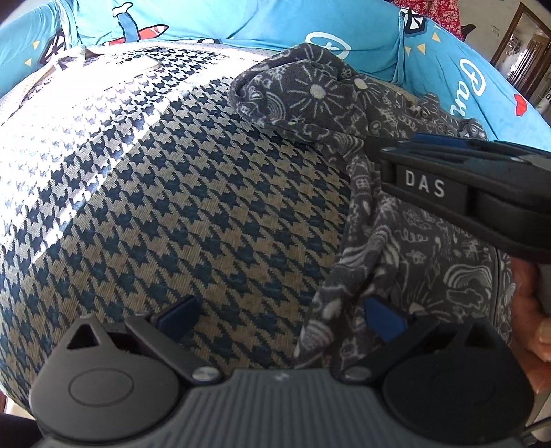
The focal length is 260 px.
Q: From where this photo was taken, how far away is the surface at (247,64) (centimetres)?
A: 32.5 cm
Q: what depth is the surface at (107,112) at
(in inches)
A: 8.7 in
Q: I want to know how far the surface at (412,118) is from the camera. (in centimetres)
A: 28.4 cm
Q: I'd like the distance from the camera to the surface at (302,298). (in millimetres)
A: 169 mm
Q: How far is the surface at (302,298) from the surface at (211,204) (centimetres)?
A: 9.7 cm
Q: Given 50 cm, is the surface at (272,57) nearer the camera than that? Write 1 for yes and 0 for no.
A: 1
